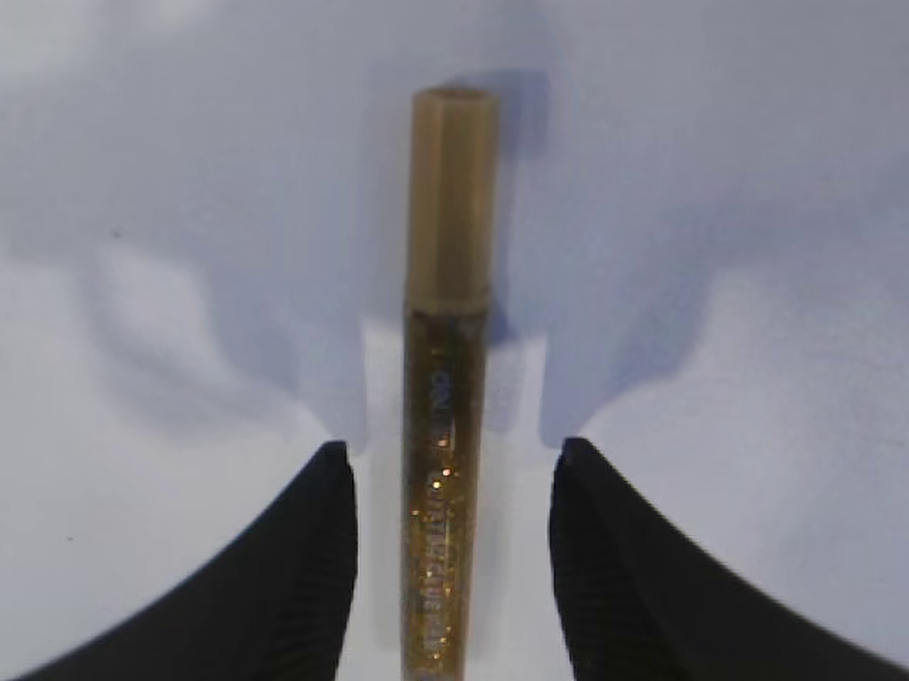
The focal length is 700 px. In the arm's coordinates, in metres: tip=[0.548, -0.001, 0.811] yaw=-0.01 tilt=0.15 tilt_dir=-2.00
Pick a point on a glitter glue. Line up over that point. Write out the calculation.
Glitter glue: pixel (443, 427)
Where the gripper would land: (451, 450)
Offset right in the picture ≈ -0.002 m
Offset up in the picture ≈ 0.005 m
Picture right, in the arm's axes = (cos(yaw), sin(yaw)) = (cos(-0.01), sin(-0.01)) = (1.000, -0.010)
Picture up, in the arm's axes = (-sin(yaw), cos(yaw)) = (0.010, 1.000)
Move = offset right × picture right + offset up × picture up = -0.002 × (1.000, -0.010) + 0.005 × (0.010, 1.000) = (-0.002, 0.005) m
New position = tip + move = (0.548, -0.001) + (-0.002, 0.005) = (0.546, 0.004) m
Distance to move = √((-0.002)² + 0.005²) = 0.005 m
Lined up before moving (within 0.02 m)? 0.005 < 0.02, so yes
